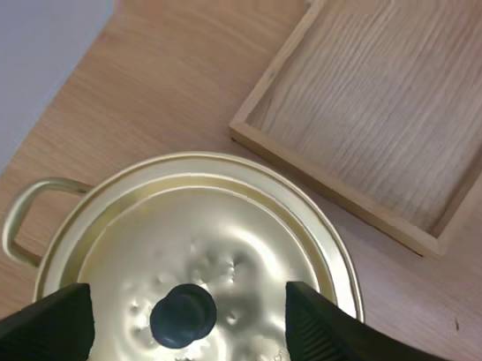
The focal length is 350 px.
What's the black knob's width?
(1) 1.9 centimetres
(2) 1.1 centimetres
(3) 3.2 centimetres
(3) 3.2 centimetres
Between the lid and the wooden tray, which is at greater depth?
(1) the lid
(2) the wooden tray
(2) the wooden tray
